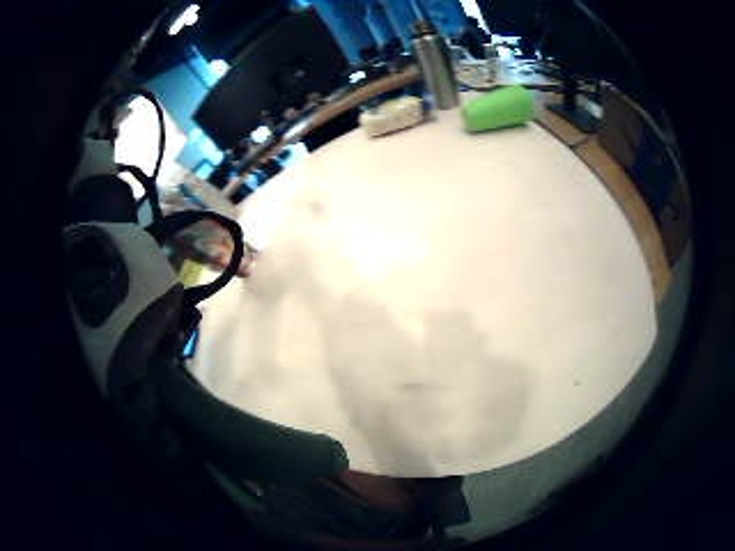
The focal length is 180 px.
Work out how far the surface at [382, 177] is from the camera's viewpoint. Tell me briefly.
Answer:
From the lens, the surface at [382, 177] is about 31.0cm away.
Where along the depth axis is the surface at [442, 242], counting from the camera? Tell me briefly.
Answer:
From the lens, the surface at [442, 242] is about 20.2cm away.
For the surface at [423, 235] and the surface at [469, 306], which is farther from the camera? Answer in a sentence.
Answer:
Given the surface at [423, 235] and the surface at [469, 306], the farther one from the lens is the surface at [423, 235].
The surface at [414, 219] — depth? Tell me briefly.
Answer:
The surface at [414, 219] is at a depth of 23.5cm.
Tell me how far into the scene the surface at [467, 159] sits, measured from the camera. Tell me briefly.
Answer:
The surface at [467, 159] lies at roughly 25.5cm from the camera.
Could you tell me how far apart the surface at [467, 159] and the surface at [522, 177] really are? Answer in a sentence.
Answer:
A straight line from the surface at [467, 159] to the surface at [522, 177] would be 9.6cm long.
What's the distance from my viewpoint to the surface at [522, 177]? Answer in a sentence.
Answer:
Along the camera's viewing axis, the surface at [522, 177] is 19.7cm out.
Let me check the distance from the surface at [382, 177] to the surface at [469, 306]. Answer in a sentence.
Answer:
The distance from the surface at [382, 177] to the surface at [469, 306] is 25.6cm.
